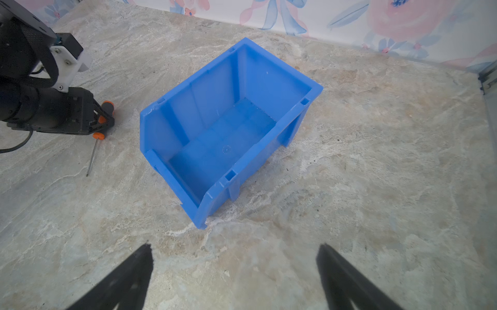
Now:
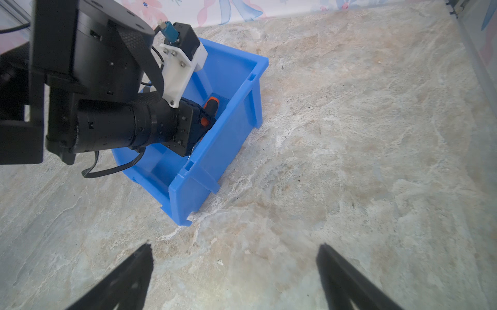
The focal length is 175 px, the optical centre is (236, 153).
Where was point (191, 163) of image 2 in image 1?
[232, 173]
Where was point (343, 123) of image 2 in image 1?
[368, 165]
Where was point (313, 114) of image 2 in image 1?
[341, 148]
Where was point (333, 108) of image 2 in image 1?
[360, 148]
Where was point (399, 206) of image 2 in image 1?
[407, 260]
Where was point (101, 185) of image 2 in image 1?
[111, 161]
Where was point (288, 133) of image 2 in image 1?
[314, 160]
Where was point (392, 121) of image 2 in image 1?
[413, 176]
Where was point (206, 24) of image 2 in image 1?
[247, 24]
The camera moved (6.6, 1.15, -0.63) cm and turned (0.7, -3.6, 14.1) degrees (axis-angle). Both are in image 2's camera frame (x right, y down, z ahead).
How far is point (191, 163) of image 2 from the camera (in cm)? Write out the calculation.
Same point in image 1: (232, 173)
Lens distortion: small
Corrected for the turn = (232, 173) rotated by (-0.7, 3.6, -14.1) degrees = (248, 174)
Shift in x = 248 − 191 = 57 px
Pixels from centre = 248 − 236 = 12 px
Depth = (focal length × move right − pixels from centre × move ahead) ÷ shift = (175 × 6.6 − 12 × (-0.63)) ÷ 57 = (1155 − (-7.56)) ÷ 57 = 1162.56 ÷ 57 = 20.4 cm
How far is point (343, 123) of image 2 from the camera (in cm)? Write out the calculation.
Same point in image 1: (368, 165)
Lens distortion: small
Corrected for the turn = (368, 165) rotated by (-0.7, 3.6, -14.1) degrees = (385, 132)
Shift in x = 385 − 343 = 42 px
Pixels from centre = 385 − 236 = 149 px
Depth = (focal length × move right − pixels from centre × move ahead) ÷ shift = (175 × 6.6 − 149 × (-0.63)) ÷ 42 = (1155 − (-93.87)) ÷ 42 = 1248.87 ÷ 42 = 29.7 cm
